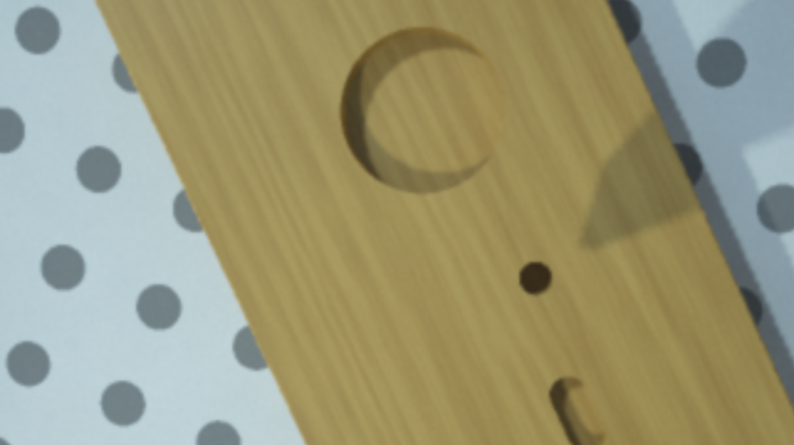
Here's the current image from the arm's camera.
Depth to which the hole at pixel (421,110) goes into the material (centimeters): 0.5
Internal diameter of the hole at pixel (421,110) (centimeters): 3.2
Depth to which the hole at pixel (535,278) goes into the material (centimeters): 0.7
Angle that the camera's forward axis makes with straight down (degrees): 9
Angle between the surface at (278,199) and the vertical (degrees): 90
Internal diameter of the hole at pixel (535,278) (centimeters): 0.6
